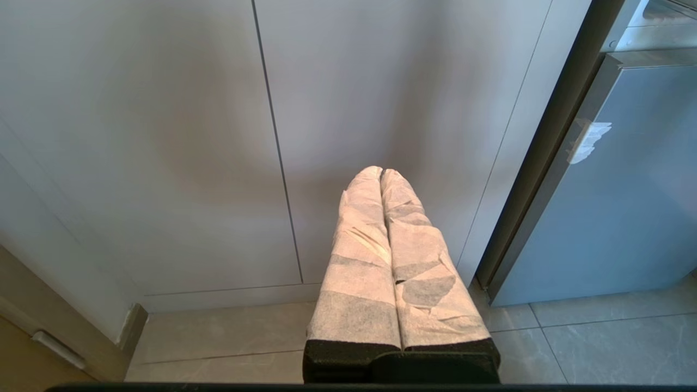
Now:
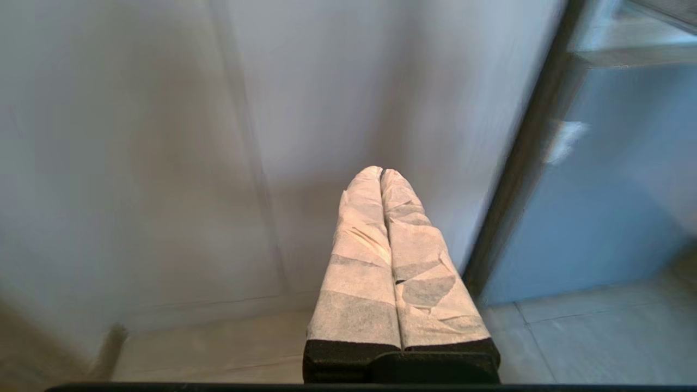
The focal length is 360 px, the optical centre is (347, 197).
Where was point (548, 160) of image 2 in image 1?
[571, 161]
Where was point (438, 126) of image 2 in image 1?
[460, 123]
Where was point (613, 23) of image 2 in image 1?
[649, 22]
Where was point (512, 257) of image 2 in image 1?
[530, 258]
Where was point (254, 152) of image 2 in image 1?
[278, 142]
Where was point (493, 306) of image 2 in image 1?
[508, 307]
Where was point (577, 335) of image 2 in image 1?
[593, 340]
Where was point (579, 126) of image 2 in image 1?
[606, 127]
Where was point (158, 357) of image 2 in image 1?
[176, 339]
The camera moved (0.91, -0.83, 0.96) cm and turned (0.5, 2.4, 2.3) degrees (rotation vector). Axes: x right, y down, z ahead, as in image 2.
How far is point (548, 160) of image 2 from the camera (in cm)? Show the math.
In image 1: (571, 161)
Lens distortion: small
Corrected for the turn = (571, 161) rotated by (-0.5, -2.4, -2.3) degrees = (549, 157)
Parallax in y = 157 - 160 = -3 px, too small to triangulate
Estimated depth: about 67.4 cm
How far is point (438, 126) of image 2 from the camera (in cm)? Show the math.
In image 1: (460, 123)
Lens distortion: small
Corrected for the turn = (460, 123) rotated by (-0.5, -2.4, -2.3) degrees = (441, 123)
Parallax in x = 441 - 438 = 3 px, too small to triangulate
Estimated depth: about 66.7 cm
